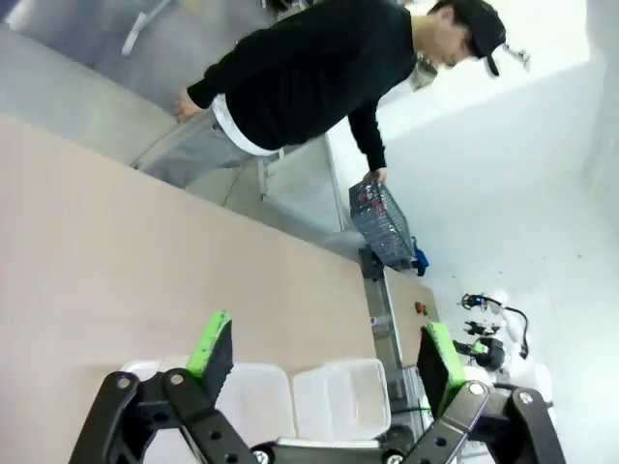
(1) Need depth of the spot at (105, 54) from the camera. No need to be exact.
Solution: approx. 1.4 metres
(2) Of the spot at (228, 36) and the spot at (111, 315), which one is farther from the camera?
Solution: the spot at (228, 36)
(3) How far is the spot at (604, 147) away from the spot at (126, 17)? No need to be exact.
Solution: approx. 3.2 metres
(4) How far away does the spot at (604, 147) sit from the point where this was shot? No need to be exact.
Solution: approx. 1.8 metres
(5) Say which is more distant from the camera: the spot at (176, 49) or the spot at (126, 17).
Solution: the spot at (176, 49)
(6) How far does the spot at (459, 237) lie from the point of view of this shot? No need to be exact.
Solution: approx. 2.7 metres
